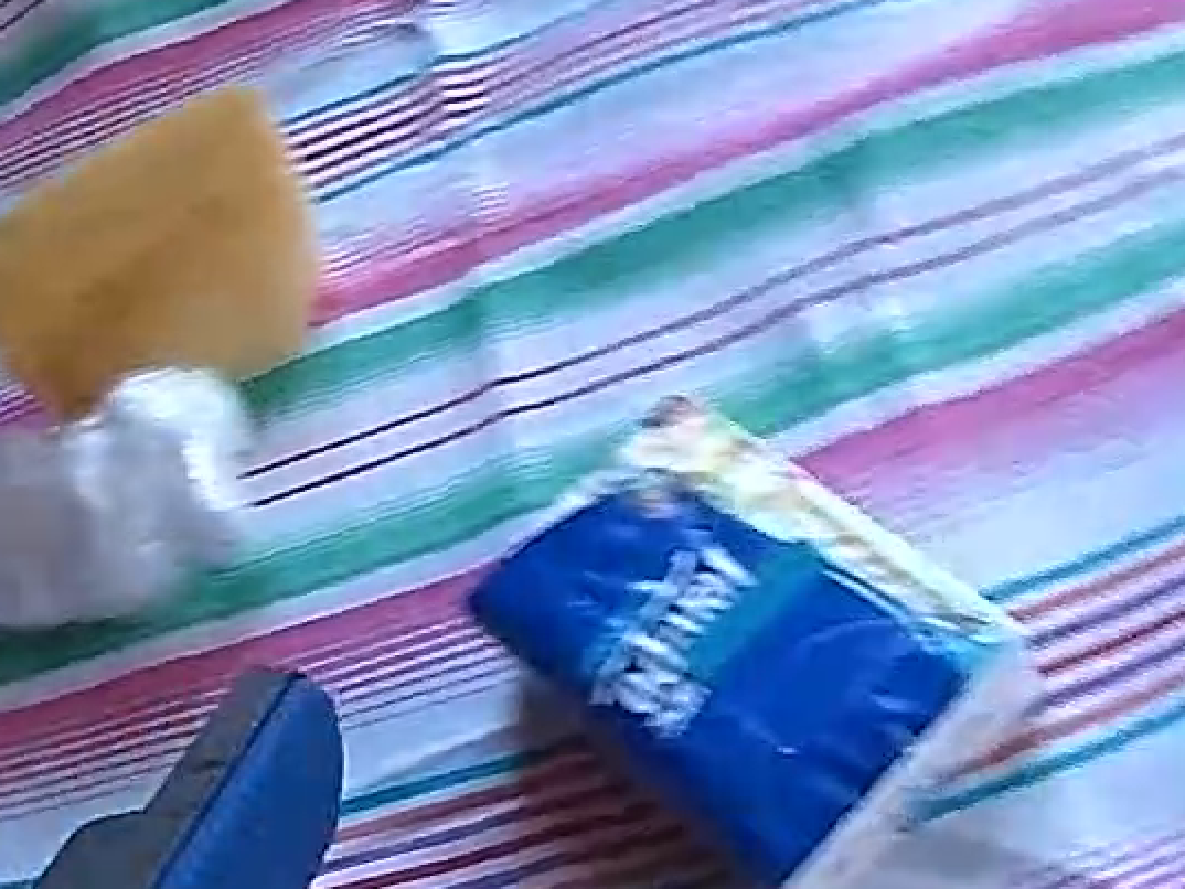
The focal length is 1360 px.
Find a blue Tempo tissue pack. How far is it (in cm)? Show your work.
Location: (771, 654)
Endpoints: (632, 768), (872, 521)
Apparent span = √((872 - 632)² + (768 - 521)²) = 344 px
Physical span ≈ 5.1 cm
Depth = focal length × physical span / apparent span = 1360 × 5.1 / 344 = 20.2 cm
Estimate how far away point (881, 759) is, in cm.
18.0
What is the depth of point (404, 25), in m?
0.335
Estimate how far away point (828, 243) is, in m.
0.270
